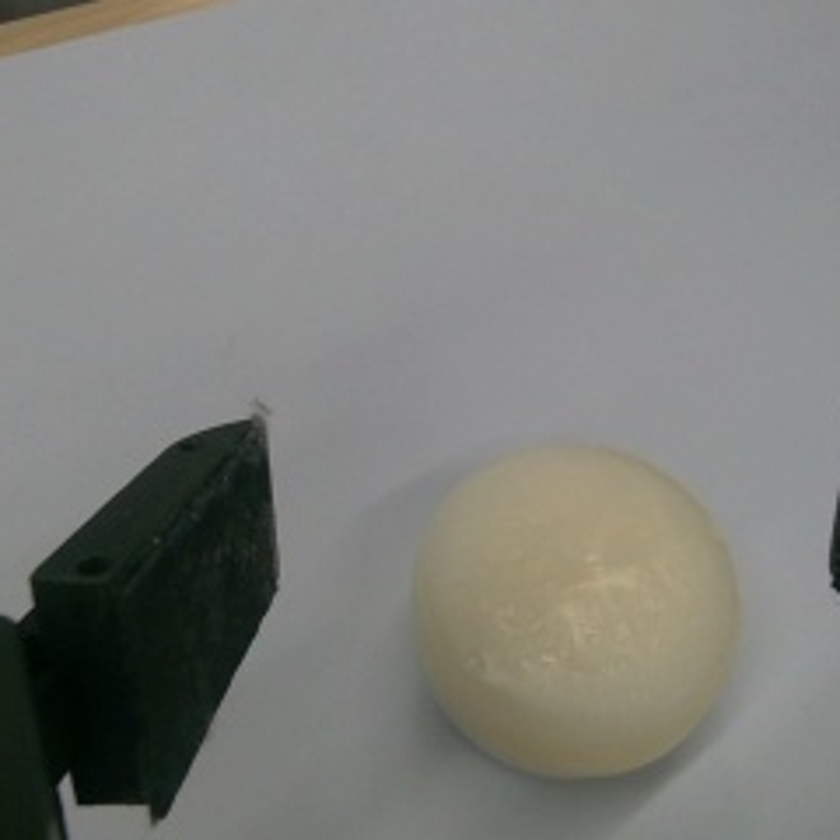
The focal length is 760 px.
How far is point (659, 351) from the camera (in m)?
0.227
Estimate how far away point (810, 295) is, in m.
0.246
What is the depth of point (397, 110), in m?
0.295
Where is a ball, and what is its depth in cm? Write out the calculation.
Position in the image: (575, 607)
Edges: (577, 446), (577, 778)
Apparent span = 778 − 446 = 332 px
Actual span ≈ 6.5 cm
Distance from the camera = focal length × actual span ÷ apparent span = 760 × 6.5 ÷ 332 = 14.9 cm
